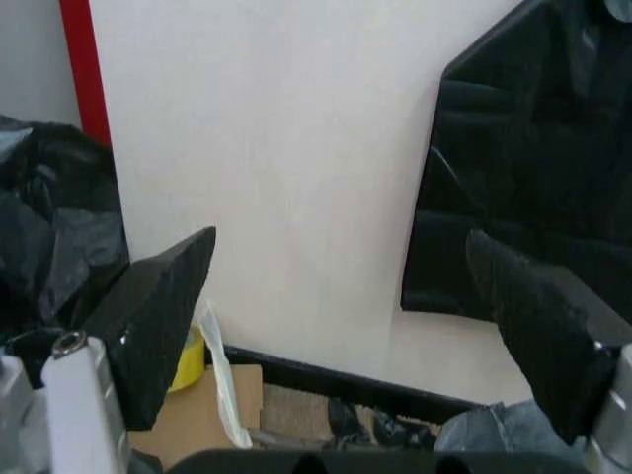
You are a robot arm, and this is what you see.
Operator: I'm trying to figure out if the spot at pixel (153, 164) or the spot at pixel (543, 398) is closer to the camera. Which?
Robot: spot at pixel (543, 398)
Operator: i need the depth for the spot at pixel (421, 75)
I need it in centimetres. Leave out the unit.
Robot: 38.7
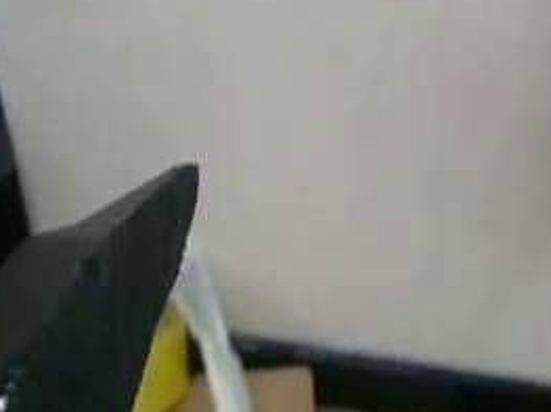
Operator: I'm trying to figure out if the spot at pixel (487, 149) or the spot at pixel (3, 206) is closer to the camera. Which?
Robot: spot at pixel (487, 149)
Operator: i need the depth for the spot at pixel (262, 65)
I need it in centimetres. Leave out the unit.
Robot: 49.0
